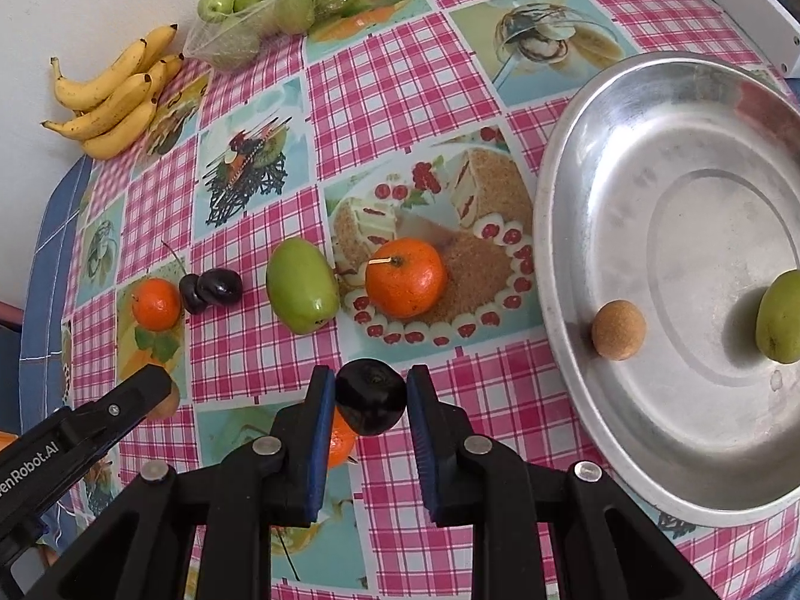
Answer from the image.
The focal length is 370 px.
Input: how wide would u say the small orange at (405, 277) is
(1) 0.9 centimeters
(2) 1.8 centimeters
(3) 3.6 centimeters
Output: (3) 3.6 centimeters
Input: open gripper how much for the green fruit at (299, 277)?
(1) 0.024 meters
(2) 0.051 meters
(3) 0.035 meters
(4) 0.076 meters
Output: (3) 0.035 meters
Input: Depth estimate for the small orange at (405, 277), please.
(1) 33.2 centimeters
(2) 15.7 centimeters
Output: (2) 15.7 centimeters
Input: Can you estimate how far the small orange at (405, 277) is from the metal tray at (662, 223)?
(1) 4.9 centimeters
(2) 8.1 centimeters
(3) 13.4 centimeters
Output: (3) 13.4 centimeters
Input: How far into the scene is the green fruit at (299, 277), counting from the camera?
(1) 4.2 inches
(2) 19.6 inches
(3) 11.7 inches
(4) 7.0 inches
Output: (4) 7.0 inches
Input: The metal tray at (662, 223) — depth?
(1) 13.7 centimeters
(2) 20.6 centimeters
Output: (1) 13.7 centimeters
